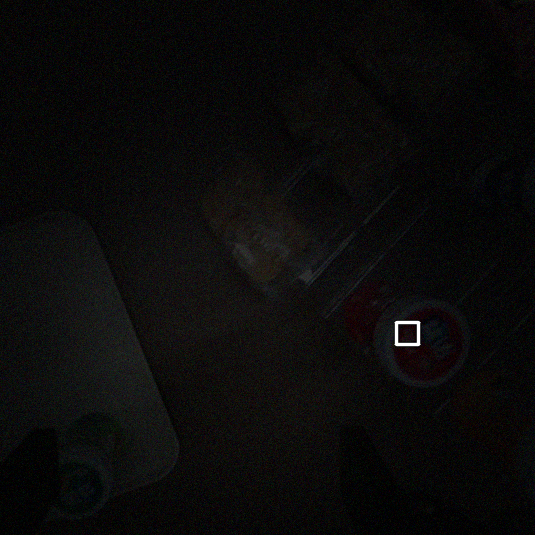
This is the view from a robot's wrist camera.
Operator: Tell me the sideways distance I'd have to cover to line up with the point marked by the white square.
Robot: 11.1 centimetres right
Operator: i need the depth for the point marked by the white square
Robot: approx. 28.1 centimetres
